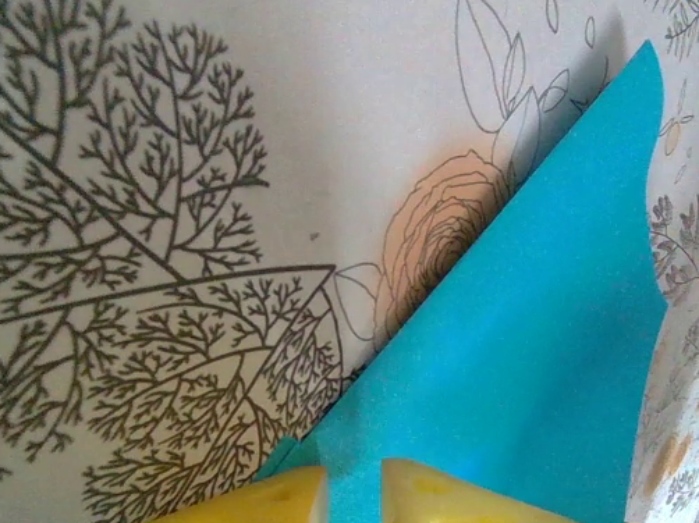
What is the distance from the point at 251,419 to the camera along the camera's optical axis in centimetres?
7.8

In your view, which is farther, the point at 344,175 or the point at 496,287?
the point at 496,287

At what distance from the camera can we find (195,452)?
72 millimetres

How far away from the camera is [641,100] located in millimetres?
125

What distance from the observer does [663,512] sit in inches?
13.33

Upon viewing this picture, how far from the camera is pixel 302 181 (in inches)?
2.84

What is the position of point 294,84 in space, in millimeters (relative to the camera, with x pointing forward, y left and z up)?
(67, 7, 22)

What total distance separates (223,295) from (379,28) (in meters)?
0.041

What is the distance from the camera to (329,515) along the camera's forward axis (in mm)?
93

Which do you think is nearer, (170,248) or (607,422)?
(170,248)

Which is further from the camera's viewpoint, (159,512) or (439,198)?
(439,198)

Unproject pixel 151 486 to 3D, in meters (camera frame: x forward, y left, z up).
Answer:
(0.069, 0.026, -0.029)

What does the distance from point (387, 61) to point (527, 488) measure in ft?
0.364

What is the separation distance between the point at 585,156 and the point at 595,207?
0.044 ft

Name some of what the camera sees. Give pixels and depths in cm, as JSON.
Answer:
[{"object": "paper", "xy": [532, 316], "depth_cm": 11.8}]

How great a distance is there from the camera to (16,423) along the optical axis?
0.055 meters

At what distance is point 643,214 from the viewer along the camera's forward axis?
0.450 feet

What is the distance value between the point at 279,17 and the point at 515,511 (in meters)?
0.068
